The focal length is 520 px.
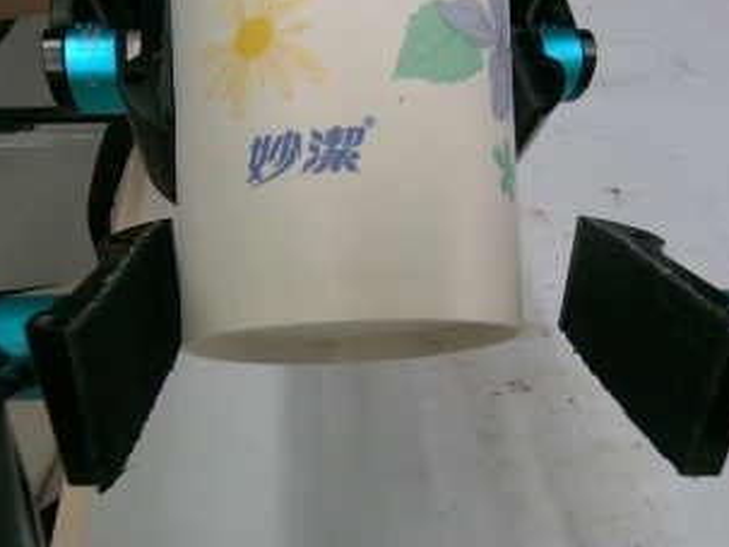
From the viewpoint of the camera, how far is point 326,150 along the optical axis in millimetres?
71

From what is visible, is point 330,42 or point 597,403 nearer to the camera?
point 330,42

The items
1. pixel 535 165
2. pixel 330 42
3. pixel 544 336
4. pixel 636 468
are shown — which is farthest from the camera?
pixel 535 165

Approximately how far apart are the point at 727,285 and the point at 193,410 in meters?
0.25

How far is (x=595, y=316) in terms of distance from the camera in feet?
0.32

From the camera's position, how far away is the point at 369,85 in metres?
0.07

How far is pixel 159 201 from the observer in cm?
28.4

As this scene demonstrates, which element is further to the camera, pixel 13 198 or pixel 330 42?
pixel 13 198

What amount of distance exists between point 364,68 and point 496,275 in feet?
0.13

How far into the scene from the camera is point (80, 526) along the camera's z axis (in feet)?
0.56

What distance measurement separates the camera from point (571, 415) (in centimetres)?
20.7

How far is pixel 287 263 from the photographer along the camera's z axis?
0.267ft

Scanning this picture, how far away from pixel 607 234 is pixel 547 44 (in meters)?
0.07

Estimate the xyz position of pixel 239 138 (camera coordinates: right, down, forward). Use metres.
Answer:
(-0.018, -0.019, 0.075)

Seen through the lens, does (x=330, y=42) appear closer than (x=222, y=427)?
Yes

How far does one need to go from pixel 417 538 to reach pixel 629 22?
44.9 cm

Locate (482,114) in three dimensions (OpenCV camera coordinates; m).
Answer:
(0.017, -0.024, 0.079)

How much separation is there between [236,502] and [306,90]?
0.15 metres

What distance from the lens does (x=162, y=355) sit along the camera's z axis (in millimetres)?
90

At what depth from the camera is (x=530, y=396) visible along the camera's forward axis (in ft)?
0.69

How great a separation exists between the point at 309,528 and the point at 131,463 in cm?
7.0

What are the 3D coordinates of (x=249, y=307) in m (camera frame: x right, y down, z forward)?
(-0.019, 0.005, 0.084)

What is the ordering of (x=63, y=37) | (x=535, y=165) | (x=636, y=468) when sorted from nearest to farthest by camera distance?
(x=63, y=37) < (x=636, y=468) < (x=535, y=165)
